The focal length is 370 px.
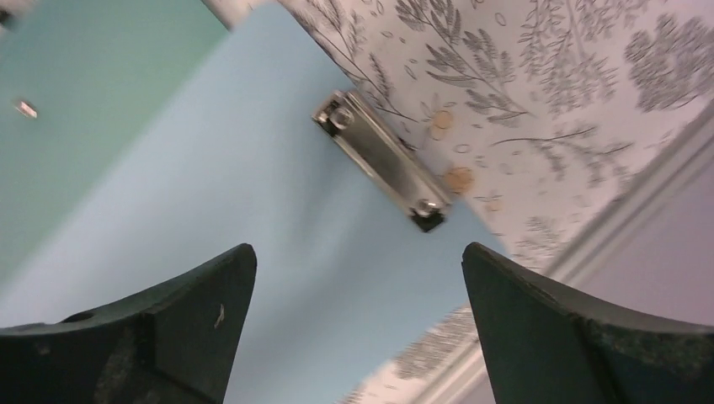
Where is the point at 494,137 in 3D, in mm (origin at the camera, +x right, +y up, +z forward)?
(80, 41, 218)

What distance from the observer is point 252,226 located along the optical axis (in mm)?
230

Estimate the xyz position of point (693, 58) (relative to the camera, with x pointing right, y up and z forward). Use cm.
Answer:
(19.1, 8.5, 20.8)

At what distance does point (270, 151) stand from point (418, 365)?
0.182 m

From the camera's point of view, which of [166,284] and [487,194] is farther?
[487,194]

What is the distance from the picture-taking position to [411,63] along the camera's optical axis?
8.07 inches

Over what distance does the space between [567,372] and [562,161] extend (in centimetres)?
18.1

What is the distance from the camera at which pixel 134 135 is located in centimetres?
20.4

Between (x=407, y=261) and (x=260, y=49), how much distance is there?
0.508 feet

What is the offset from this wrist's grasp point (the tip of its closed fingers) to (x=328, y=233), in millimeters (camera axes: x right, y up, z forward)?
(-19, 1, 83)

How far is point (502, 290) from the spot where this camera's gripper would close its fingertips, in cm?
6.0

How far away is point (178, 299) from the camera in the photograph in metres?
0.088

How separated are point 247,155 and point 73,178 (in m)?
0.100

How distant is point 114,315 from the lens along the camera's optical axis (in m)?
0.077

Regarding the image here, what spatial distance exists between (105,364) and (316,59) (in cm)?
17.9

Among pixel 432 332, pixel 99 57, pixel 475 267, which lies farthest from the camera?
pixel 432 332

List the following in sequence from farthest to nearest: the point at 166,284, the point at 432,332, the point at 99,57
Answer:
the point at 432,332 > the point at 99,57 > the point at 166,284

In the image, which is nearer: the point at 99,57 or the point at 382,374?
the point at 99,57

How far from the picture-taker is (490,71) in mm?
207

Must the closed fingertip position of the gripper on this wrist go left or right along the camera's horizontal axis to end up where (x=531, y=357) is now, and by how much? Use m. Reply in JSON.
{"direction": "right", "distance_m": 0.043}

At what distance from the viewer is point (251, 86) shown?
8.09 inches

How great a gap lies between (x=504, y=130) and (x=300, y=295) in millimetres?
167

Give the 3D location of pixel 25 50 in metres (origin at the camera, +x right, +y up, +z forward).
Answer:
(-0.175, 0.081, 0.189)

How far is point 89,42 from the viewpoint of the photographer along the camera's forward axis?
0.194 metres

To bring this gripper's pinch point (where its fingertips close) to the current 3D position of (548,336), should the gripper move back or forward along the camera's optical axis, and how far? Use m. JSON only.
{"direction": "back", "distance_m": 0.068}

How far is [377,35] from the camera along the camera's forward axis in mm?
200

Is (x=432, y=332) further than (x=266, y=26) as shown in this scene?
Yes
